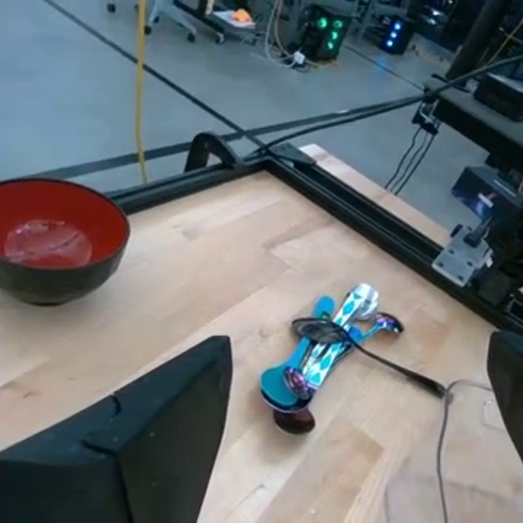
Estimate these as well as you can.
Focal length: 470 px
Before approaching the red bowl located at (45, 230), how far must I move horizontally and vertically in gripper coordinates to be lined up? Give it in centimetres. 23.2 left and 4.8 down
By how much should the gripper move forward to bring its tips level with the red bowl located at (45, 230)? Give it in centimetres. 27.5
